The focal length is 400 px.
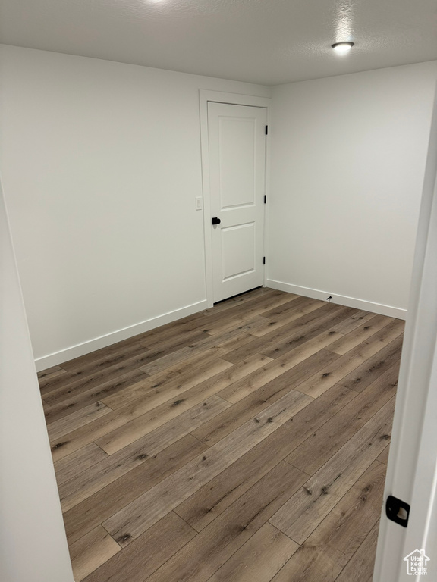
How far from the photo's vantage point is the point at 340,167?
4262 millimetres

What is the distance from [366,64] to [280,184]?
1.60 metres

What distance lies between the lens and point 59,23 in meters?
2.27

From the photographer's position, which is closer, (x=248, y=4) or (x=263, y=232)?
(x=248, y=4)

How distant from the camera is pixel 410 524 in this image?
2.64ft

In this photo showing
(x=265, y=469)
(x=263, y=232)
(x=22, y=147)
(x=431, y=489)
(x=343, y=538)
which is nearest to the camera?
(x=431, y=489)

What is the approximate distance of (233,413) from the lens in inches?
107

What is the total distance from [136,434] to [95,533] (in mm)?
711

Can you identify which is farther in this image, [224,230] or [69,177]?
[224,230]

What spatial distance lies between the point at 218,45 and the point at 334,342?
259 cm

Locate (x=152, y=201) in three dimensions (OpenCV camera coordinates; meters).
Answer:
(-0.62, -0.84, 3.77)

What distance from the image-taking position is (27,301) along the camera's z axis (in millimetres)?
3107

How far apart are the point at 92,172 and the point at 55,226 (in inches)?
21.5

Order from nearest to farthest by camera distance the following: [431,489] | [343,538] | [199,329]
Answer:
[431,489] → [343,538] → [199,329]

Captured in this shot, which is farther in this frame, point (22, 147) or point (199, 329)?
point (199, 329)

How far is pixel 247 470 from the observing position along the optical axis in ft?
7.27

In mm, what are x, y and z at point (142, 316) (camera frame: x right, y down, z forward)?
(-754, 251, 3980)

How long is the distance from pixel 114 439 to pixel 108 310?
1.43m

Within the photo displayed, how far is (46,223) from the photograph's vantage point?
10.2 ft

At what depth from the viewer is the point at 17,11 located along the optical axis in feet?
6.74

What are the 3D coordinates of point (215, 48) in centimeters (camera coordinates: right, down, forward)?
(-2, -172, 286)

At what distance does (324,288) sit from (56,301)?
2.96 m

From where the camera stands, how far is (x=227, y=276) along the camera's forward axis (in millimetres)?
4793
